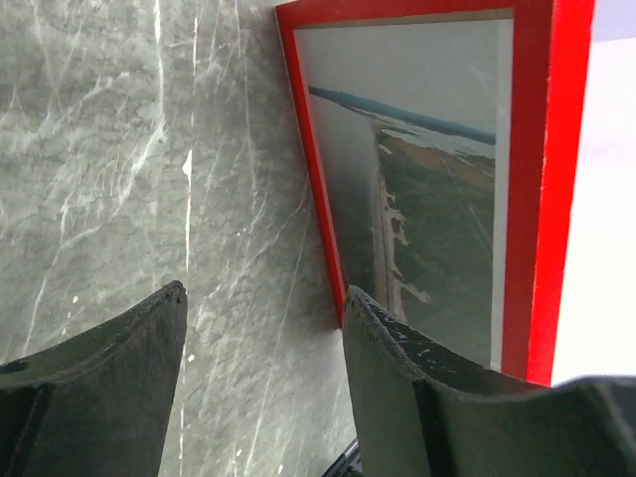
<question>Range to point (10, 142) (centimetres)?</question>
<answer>I'd say 21.9 centimetres.</answer>
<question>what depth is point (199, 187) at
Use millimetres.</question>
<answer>354 millimetres, roughly.</answer>
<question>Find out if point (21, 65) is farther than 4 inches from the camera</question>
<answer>yes</answer>
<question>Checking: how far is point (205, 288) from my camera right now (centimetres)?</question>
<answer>That's 37.1 centimetres.</answer>
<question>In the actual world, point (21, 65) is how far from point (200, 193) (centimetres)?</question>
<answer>I'd say 16.0 centimetres.</answer>
